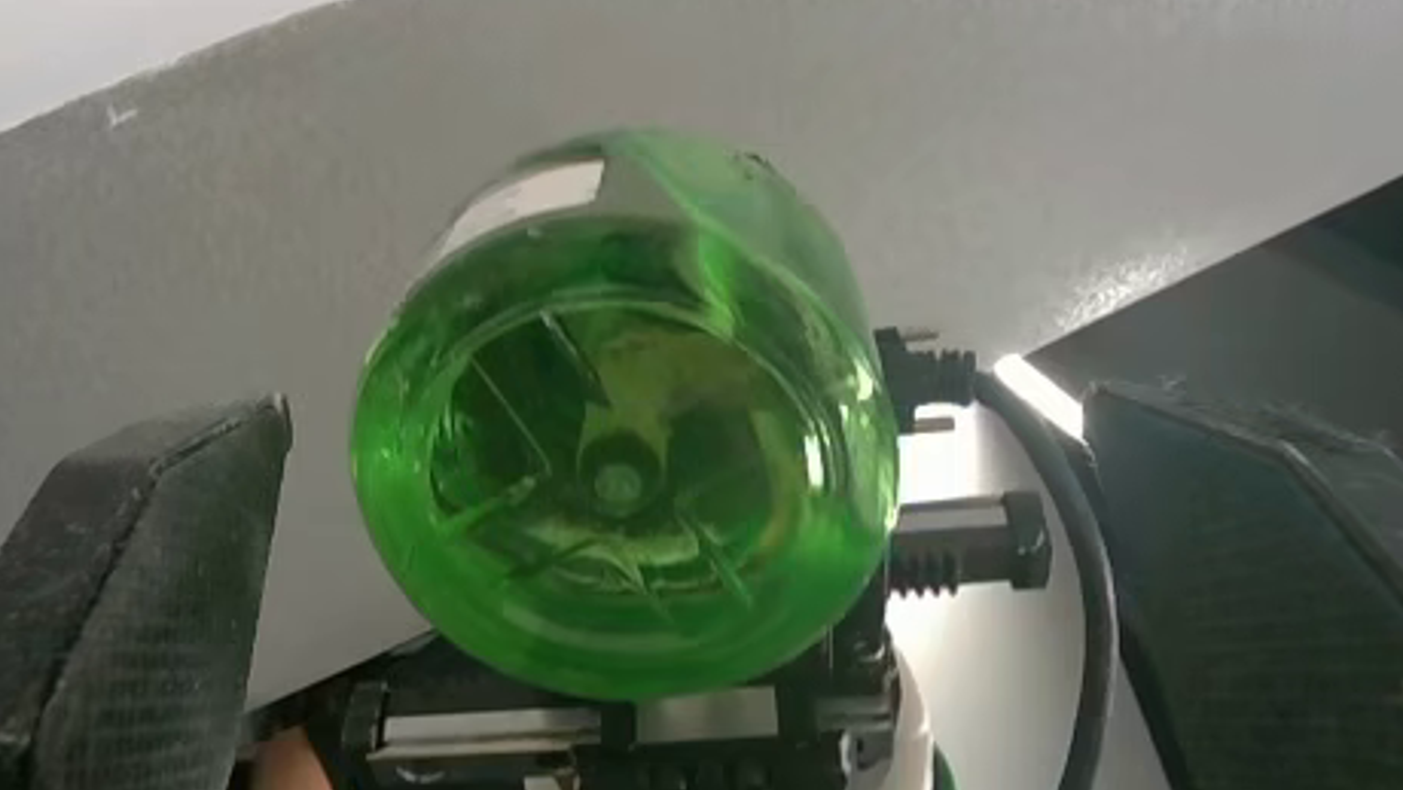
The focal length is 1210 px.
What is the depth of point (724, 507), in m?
0.103
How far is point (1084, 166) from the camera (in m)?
0.733
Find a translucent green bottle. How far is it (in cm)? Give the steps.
Position in the image: (623, 440)
Edge pixels: (357, 493), (872, 353)
Apparent size = √((872 - 357)² + (493 - 353)²) = 534 px
True size ≈ 4.6 cm
Distance = focal length × true size / apparent size = 1210 × 4.6 / 534 = 10.4 cm
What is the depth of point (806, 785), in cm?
17.4
